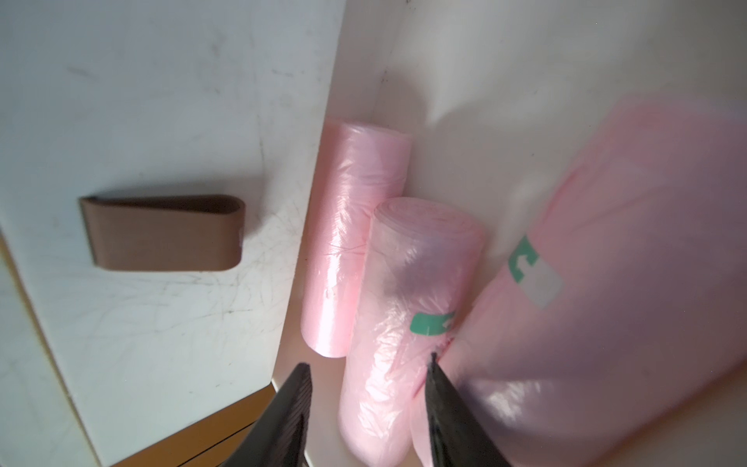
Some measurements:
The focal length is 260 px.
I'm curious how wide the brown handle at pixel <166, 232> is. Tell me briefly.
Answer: 21 millimeters, roughly.
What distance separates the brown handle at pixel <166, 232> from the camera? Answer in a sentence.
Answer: Its depth is about 74 millimeters.
